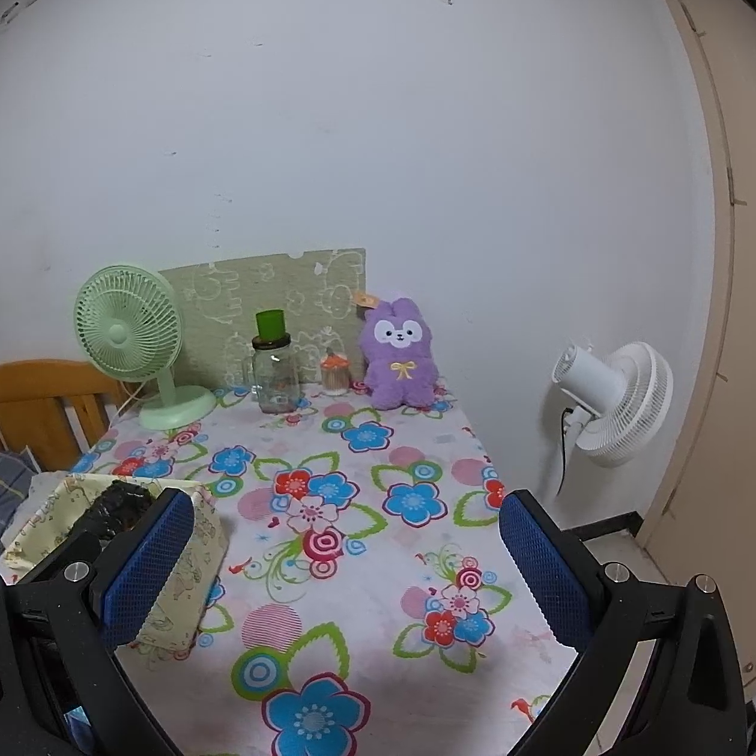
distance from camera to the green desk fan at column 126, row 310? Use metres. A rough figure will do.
That's 0.53 metres.
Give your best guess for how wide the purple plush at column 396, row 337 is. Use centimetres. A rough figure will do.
It measures about 12 centimetres.
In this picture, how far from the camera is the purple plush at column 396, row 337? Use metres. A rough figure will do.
About 0.69 metres from the camera.
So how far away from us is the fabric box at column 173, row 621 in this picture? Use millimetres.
About 243 millimetres from the camera.
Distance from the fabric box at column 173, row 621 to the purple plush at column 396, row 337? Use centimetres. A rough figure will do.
Roughly 58 centimetres.
